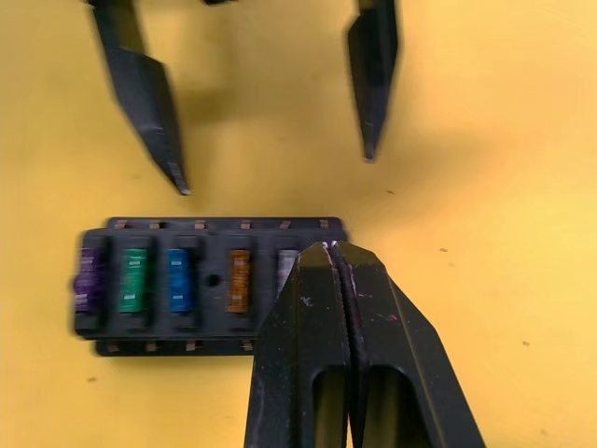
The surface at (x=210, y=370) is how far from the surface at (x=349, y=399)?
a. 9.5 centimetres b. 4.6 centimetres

a

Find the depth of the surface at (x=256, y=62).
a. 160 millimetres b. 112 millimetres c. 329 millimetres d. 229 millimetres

a

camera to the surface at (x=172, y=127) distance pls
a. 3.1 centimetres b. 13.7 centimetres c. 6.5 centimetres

b

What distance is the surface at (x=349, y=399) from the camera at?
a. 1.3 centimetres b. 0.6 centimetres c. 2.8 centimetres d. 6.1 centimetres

d

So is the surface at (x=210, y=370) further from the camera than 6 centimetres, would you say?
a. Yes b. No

a

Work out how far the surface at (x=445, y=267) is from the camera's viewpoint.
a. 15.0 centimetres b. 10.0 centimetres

a

